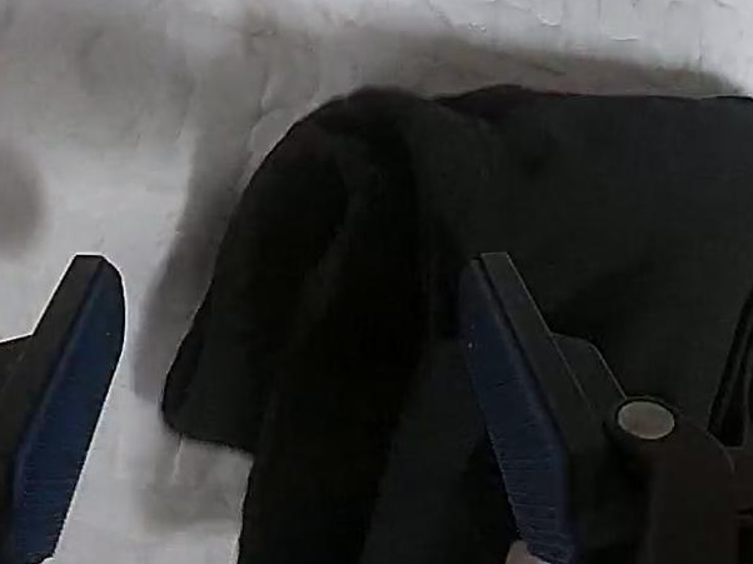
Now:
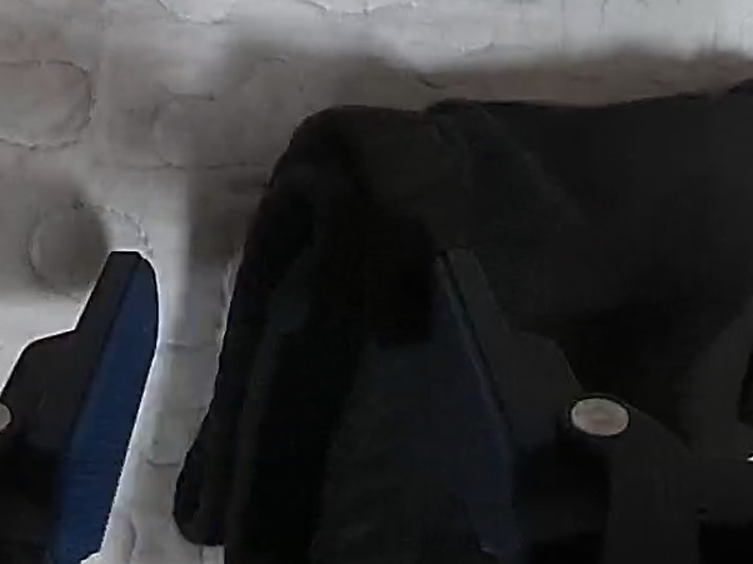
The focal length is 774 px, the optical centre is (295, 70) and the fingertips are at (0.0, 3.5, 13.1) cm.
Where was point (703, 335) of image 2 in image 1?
[676, 347]
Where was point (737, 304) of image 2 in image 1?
[710, 318]
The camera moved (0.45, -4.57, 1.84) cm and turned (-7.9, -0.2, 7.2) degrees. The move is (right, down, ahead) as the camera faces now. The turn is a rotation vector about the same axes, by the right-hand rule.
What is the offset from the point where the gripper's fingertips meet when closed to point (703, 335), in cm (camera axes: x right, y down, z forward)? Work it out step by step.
Same point in image 1: (676, 347)
Lens distortion: too large to triangulate
Depth ~ 19.4 cm
Right of the camera ~ 12.0 cm
Down from the camera ~ 7.8 cm
From the fingertips = (right, down, depth) - fingertips = (12.0, 7.8, 19.4) - (0.0, 3.5, 13.1) = (12.0, 4.3, 6.3) cm
Between the fingers? no
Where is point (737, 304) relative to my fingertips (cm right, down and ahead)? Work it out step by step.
Same point in image 1: (710, 318)
Lens distortion: too large to triangulate
Depth ~ 20.0 cm
Right of the camera ~ 13.5 cm
Down from the camera ~ 7.1 cm
From the fingertips = (right, down, depth) - fingertips = (13.5, 7.1, 20.0) - (0.0, 3.5, 13.1) = (13.5, 3.6, 6.9) cm
Between the fingers? no
